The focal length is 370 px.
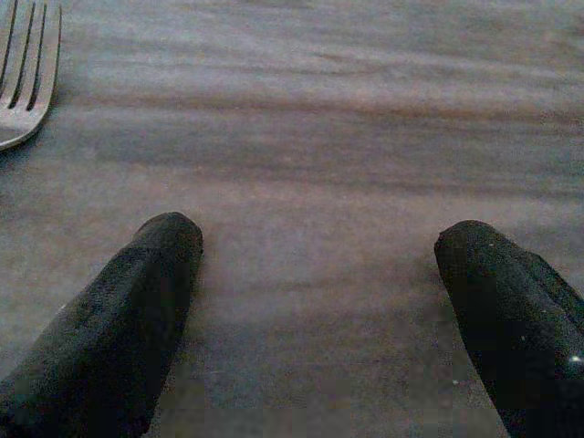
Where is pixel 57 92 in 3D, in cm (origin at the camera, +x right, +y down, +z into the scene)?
(-7.8, -4.1, 12.3)

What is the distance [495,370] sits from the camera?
7.2 centimetres

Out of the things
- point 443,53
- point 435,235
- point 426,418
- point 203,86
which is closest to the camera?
point 426,418

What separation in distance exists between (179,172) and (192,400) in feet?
0.21

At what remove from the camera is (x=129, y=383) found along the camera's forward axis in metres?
0.06

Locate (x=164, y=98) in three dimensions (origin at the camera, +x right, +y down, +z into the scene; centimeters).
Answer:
(-4.3, -4.0, 12.7)

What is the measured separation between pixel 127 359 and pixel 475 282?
0.07 m

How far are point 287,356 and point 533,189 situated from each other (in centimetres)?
9.8

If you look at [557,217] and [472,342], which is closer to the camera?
[472,342]

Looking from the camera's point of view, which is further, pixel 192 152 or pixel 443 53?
pixel 443 53

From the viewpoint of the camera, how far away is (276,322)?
0.293 feet

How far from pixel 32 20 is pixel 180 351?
14.1 centimetres

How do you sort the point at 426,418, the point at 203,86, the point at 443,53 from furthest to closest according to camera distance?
the point at 443,53, the point at 203,86, the point at 426,418

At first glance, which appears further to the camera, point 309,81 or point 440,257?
point 309,81

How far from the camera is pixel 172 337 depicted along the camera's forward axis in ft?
0.26

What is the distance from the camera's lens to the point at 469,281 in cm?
8.2

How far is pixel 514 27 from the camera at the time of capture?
173 millimetres

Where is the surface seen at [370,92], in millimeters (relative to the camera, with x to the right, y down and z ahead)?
(30, -46, 139)

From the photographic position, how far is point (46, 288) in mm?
88

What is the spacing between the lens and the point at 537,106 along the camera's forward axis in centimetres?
14.3

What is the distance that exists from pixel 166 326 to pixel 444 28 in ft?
0.56

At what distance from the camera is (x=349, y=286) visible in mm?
96
